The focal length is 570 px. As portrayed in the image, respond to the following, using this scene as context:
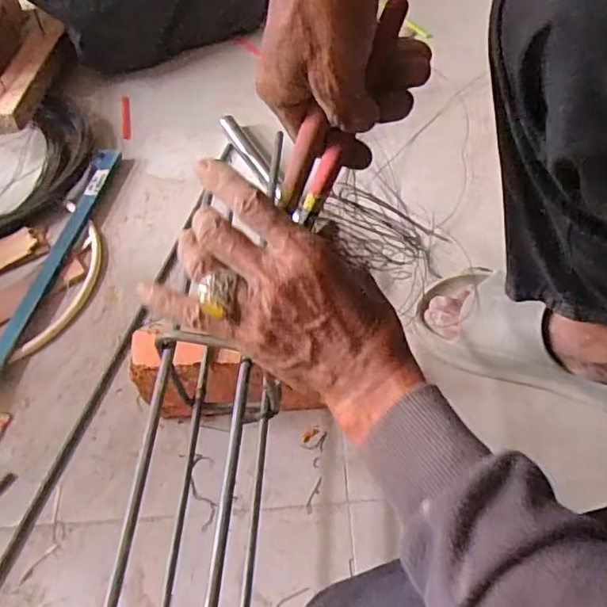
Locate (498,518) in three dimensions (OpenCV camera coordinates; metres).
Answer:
(0.084, 0.093, 0.245)

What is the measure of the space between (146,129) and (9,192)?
0.695 feet

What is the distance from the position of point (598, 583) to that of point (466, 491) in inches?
2.32

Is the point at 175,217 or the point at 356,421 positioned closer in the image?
the point at 356,421

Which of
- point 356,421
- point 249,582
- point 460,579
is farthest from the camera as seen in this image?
point 249,582

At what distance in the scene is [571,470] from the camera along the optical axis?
1.781ft

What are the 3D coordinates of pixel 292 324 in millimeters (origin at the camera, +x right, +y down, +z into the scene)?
(-6, 11, 309)

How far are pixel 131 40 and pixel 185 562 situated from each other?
777 mm

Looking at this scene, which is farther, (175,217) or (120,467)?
(175,217)

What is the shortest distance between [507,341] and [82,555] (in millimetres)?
445

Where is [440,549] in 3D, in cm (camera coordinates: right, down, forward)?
(6.0, 10.8, 25.0)

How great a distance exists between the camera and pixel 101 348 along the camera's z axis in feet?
2.13

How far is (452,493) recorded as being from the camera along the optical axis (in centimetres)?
25.7

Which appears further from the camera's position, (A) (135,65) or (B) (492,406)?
(A) (135,65)

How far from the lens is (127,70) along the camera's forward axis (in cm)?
92.5

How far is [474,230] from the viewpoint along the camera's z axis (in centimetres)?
70.1

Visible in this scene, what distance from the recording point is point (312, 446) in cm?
56.1

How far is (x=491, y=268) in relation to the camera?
25.94 inches

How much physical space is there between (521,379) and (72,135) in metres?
0.69

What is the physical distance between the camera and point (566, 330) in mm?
510

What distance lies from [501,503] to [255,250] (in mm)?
173

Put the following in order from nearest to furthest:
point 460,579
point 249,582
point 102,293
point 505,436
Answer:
point 460,579
point 249,582
point 505,436
point 102,293

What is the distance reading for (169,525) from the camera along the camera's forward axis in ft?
1.77
